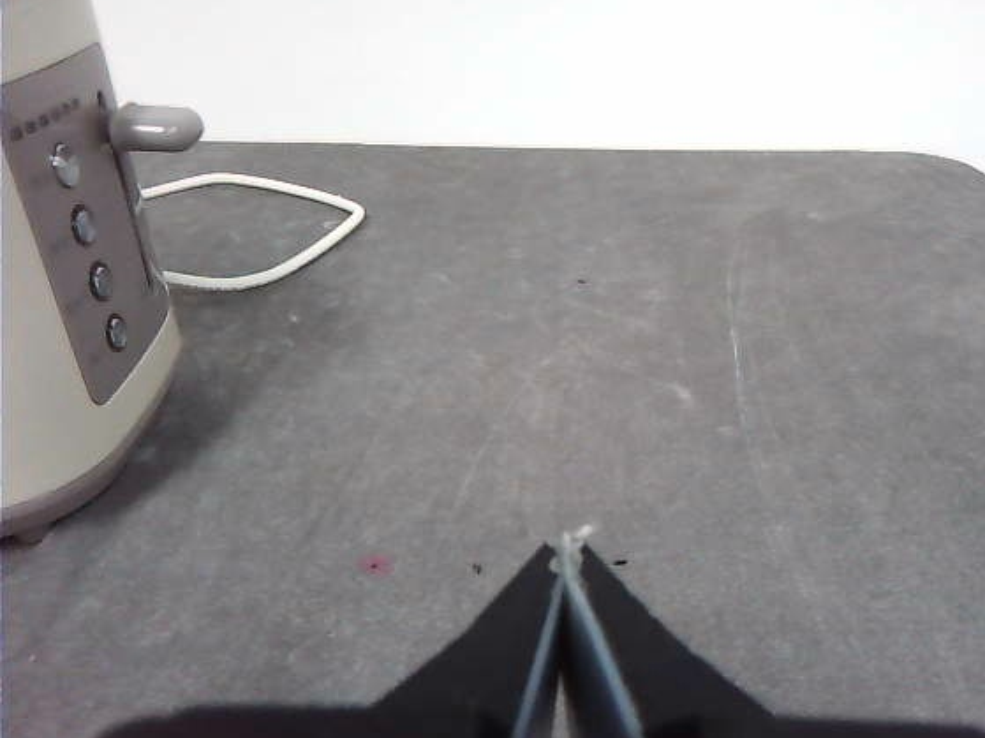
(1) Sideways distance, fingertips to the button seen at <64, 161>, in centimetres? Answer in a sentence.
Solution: The horizontal offset in the image from the tool tip to the button seen at <64, 161> is 16.8 centimeters left.
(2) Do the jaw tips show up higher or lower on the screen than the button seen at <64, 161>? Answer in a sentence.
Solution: In the camera image, the jaw tips appear lower than the button seen at <64, 161>.
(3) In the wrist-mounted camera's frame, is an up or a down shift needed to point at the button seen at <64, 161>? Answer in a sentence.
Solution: To aim directly at the button seen at <64, 161>, the end effector must shift, in its own camera frame, up.
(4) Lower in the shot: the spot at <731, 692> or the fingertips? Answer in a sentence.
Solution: In the shot, the spot at <731, 692> appears lower than the fingertips.
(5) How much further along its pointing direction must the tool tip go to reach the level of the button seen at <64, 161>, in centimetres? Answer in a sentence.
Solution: Projected onto the approach axis, the distance from the fingertips to the button seen at <64, 161> comes to 15.9 centimeters.
